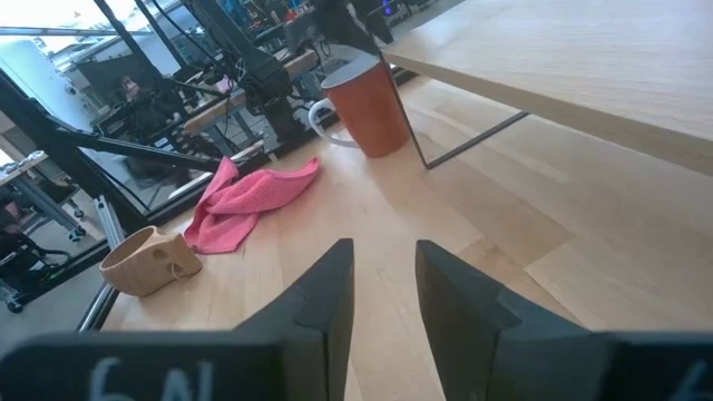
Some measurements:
Query: How far is the mug located at (358, 87) beyond where the jaws currently end, along the gripper axis?
(1) 9 cm
(2) 40 cm
(3) 15 cm
(4) 25 cm
Result: 2
Query: Say the move that gets the fingers lined up with the mug located at (358, 87).
(1) left 1 cm, then up 3 cm
(2) left 1 cm, then down 3 cm
Result: 1
